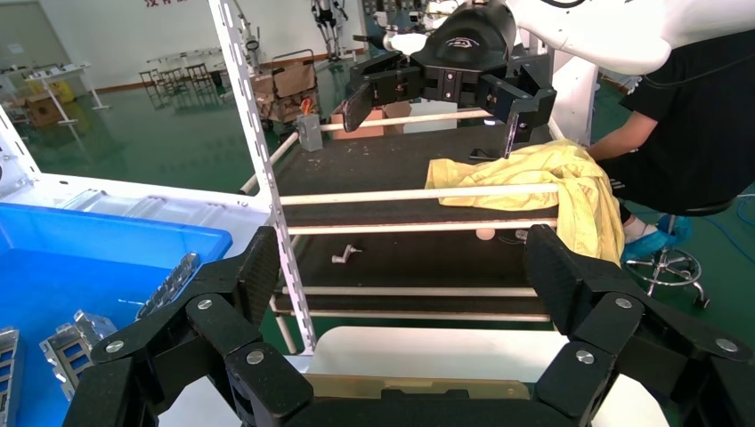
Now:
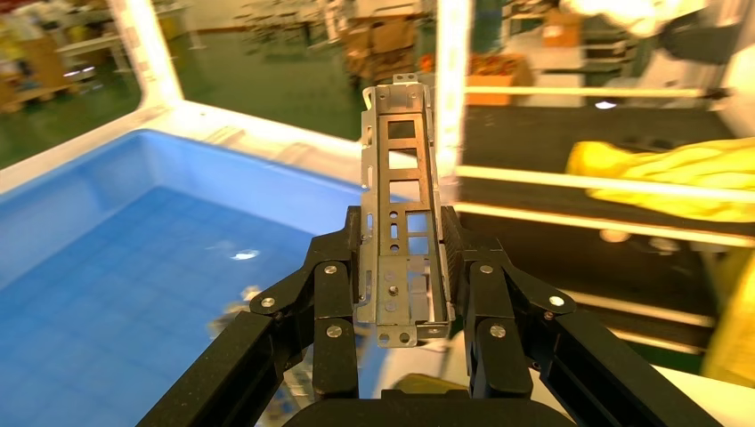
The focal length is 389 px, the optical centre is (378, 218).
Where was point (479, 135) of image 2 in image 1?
[355, 165]
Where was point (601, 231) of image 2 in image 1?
[475, 231]
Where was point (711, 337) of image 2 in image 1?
hidden
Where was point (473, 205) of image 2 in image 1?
[345, 226]
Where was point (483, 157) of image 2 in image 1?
[360, 184]
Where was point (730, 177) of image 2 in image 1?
[530, 175]
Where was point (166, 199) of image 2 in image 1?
[20, 258]
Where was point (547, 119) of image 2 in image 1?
[414, 143]
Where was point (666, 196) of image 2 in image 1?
[491, 196]
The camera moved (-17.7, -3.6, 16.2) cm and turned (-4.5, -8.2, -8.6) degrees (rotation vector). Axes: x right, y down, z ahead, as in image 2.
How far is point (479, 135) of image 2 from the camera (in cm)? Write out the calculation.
Match in image 1: (355, 165)
Lens distortion: small
With the camera's turn undone = (355, 165) rotated by (4.5, 8.2, 8.6) degrees = (421, 135)
Parallax in x = 421 − 479 = -58 px
Pixels from centre = 421 − 378 = 43 px
Depth = (focal length × move right − pixels from centre × move ahead) / parallax = (389 × (-17.7) − 43 × 16.2) / (-58) = (-6885.3 − 696.6) / (-58) = -7581.9 / (-58) = 130.7 cm
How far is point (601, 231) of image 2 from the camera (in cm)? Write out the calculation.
Match in image 1: (475, 231)
Lens distortion: small
With the camera's turn undone = (475, 231) rotated by (4.5, 8.2, 8.6) degrees = (536, 220)
Parallax in x = 536 − 601 = -65 px
Pixels from centre = 536 − 378 = 158 px
Depth = (focal length × move right − pixels from centre × move ahead) / parallax = (389 × (-17.7) − 158 × 16.2) / (-65) = (-6885.3 − 2559.6) / (-65) = -9444.9 / (-65) = 145.3 cm
